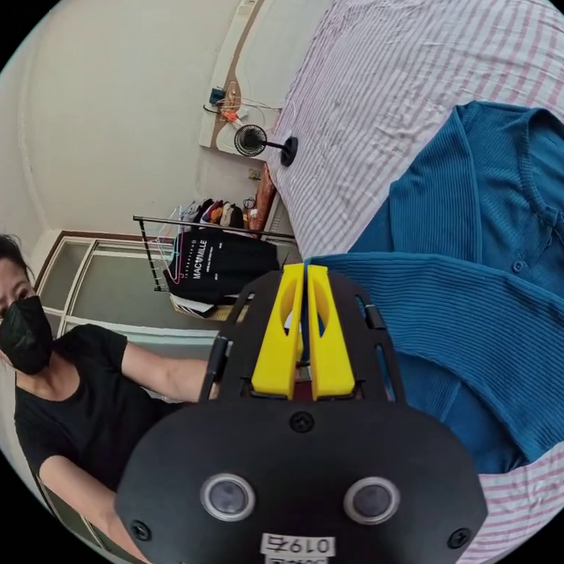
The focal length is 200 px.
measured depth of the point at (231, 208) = 213.1 cm
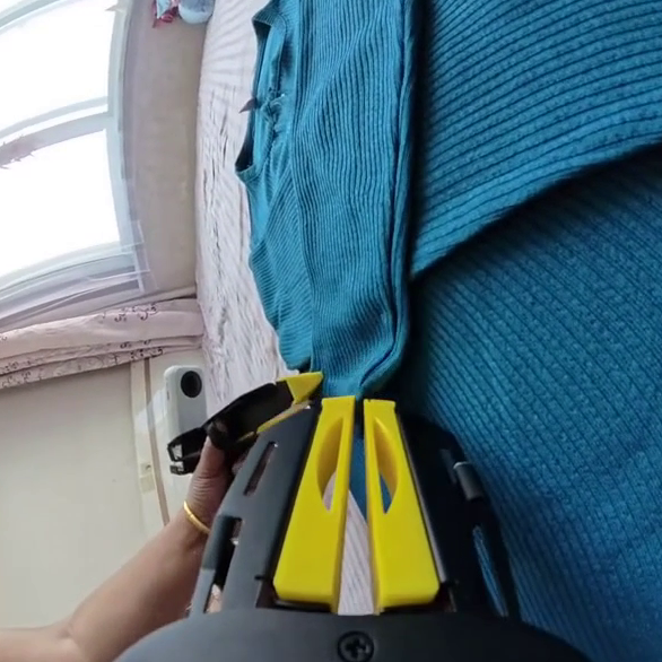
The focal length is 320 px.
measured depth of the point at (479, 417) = 16.0 cm
